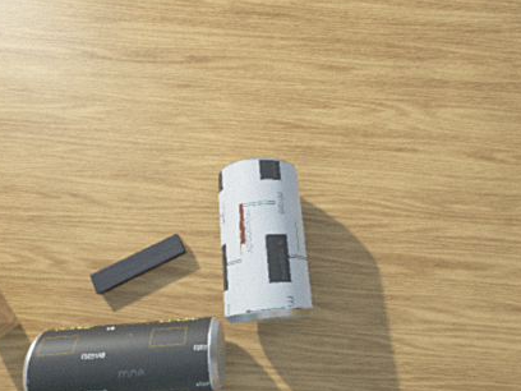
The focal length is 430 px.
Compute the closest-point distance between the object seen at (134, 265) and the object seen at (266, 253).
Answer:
about 3.9 cm
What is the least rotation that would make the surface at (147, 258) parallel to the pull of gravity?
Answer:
about 89 deg
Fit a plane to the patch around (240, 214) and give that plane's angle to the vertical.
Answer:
about 65 deg
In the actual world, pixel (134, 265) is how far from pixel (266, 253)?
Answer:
about 12.7 cm
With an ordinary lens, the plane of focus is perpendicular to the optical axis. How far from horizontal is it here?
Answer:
about 19 deg
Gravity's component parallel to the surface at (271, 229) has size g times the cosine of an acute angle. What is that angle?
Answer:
about 76 deg
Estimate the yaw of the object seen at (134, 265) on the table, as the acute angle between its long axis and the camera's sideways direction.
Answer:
about 26 deg
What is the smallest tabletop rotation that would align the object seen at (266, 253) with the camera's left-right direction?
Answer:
about 85 deg
